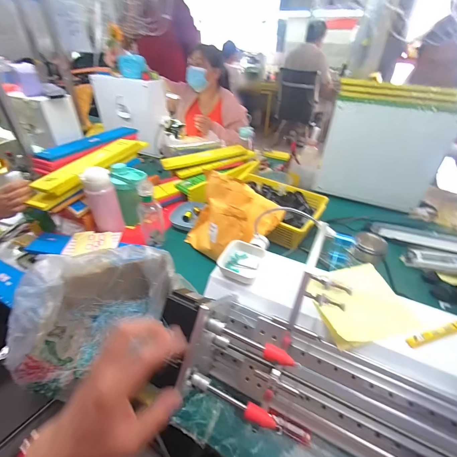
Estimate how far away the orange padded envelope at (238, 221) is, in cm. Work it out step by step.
Edges: (207, 175), (281, 220)
True span ≈ 23.1 cm
Span in pixels = √((281 − 207)² + (220 − 175)²) = 87 px
Focal length ≈ 260 px
Distance = focal length × true span / span in pixels = 260 × 23.1 / 87 = 69.0 cm
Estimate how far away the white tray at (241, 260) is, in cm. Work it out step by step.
Edges: (218, 258), (257, 274)
True span ≈ 8.3 cm
Span in pixels = √((257 − 218)² + (274 − 258)²) = 42 px
Distance = focal length × true span / span in pixels = 260 × 8.3 / 42 = 51.4 cm
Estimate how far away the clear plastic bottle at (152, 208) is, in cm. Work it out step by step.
Edges: (145, 178), (155, 247)
True span ≈ 19.5 cm
Span in pixels = √((155 − 145)² + (247 − 178)²) = 70 px
Distance = focal length × true span / span in pixels = 260 × 19.5 / 70 = 72.4 cm
